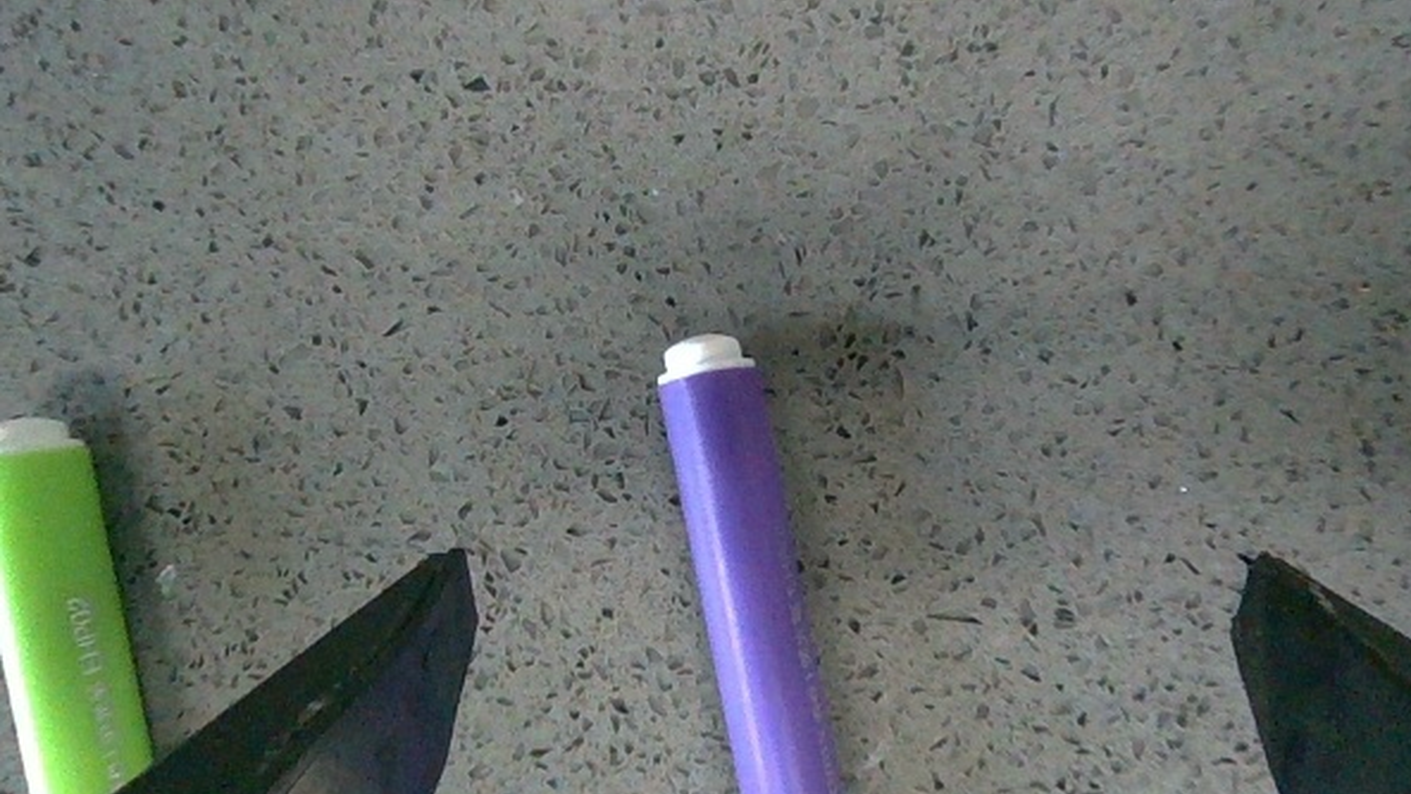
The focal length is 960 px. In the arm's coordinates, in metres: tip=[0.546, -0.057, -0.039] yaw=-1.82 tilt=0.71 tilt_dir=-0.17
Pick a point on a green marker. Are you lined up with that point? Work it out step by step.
Green marker: at (72, 678)
Where the gripper would land if lowered straight down: (833, 586)
Gap right in the picture ≈ -0.115 m
Gap up in the picture ≈ -0.016 m
Picture right, in the arm's axes = (cos(yaw), sin(yaw)) = (cos(-1.82), sin(-1.82)) = (-0.247, -0.969)
Picture up, in the arm's axes = (-sin(yaw), cos(yaw)) = (0.969, -0.247)
Move = gap right × picture right + gap up × picture up = -0.115 × (-0.247, -0.969) + (-0.016) × (0.969, -0.247) = (0.013, 0.115) m
Target = tip + move = (0.546, -0.057) + (0.013, 0.115) = (0.559, 0.058) m
Distance to move = √(0.013² + 0.115²) = 0.116 m
Lined up (within 0.02 m)? 0.116 ≥ 0.02, so no
